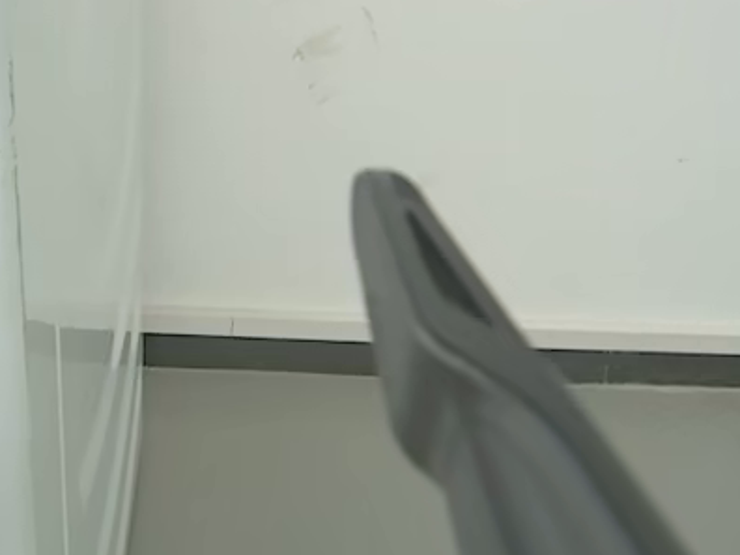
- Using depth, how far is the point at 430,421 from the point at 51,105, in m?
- 0.271 m
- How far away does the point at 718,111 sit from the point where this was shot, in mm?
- 979 mm
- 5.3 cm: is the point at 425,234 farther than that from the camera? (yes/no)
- Yes
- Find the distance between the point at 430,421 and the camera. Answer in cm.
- 9.5 cm
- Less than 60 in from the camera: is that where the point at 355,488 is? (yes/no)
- Yes
